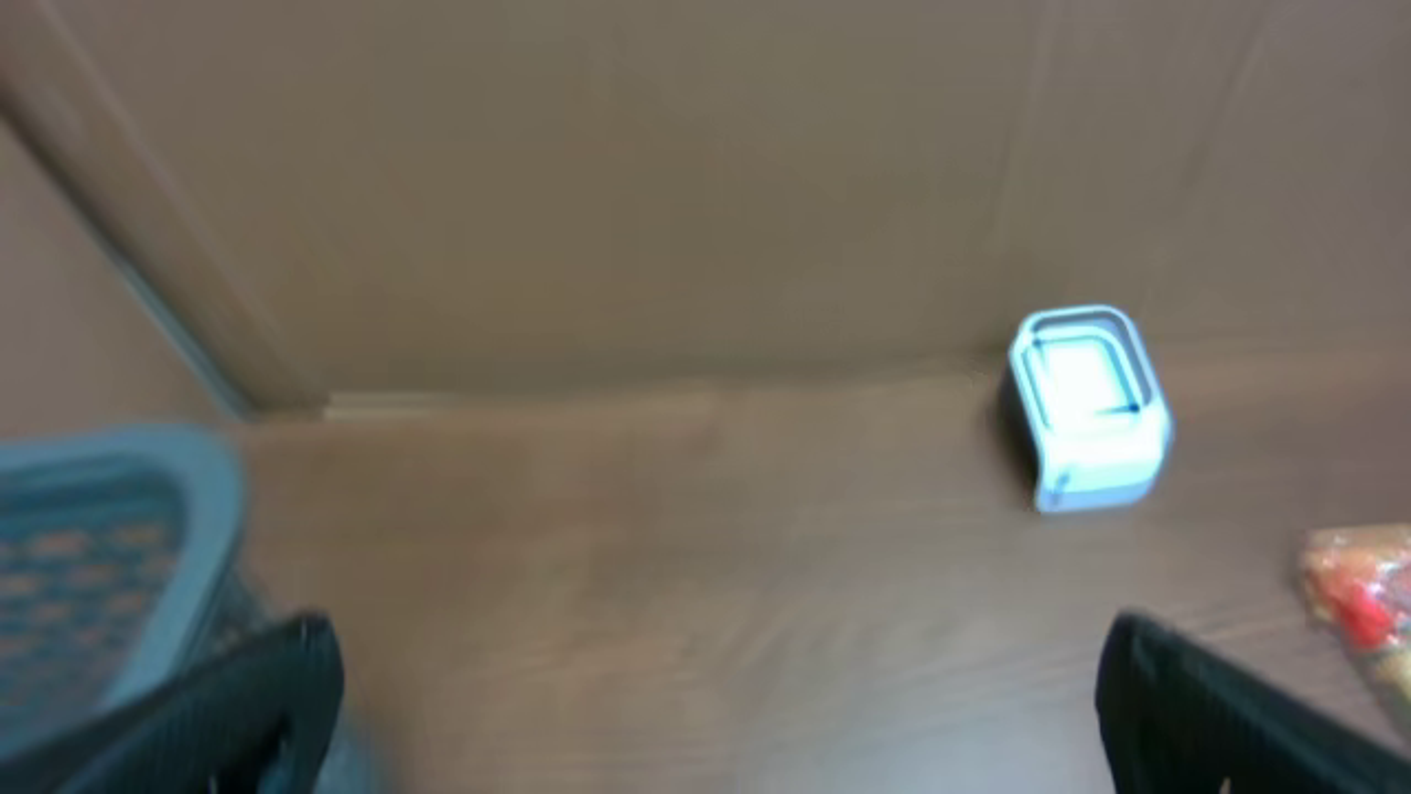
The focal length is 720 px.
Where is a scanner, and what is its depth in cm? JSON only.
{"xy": [1090, 409], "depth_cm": 52.6}
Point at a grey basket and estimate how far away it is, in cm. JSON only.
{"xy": [111, 550], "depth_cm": 33.1}
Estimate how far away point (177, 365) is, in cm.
72.8
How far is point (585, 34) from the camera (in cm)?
48.1
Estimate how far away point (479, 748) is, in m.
0.465
